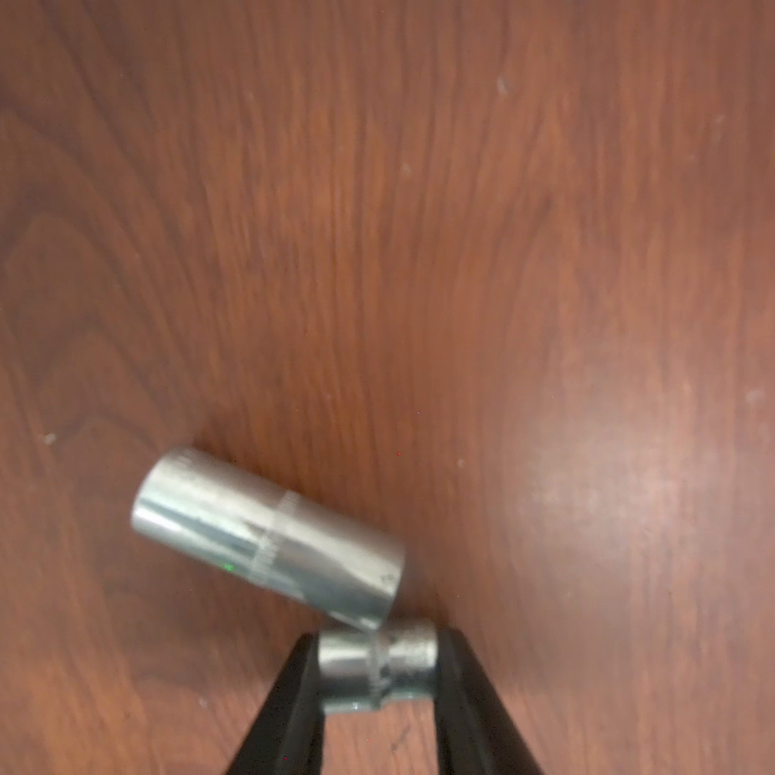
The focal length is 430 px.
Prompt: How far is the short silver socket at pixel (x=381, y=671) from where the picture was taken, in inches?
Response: 3.3 in

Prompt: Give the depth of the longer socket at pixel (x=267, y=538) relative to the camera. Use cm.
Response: 7.7 cm

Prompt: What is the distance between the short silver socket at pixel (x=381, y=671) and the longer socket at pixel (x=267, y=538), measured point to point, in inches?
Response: 1.3 in

